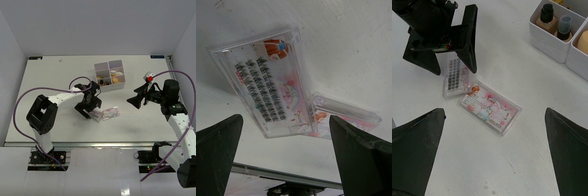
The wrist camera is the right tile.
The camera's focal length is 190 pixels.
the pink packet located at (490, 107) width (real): 0.06 metres.
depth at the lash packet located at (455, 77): 0.41 metres.
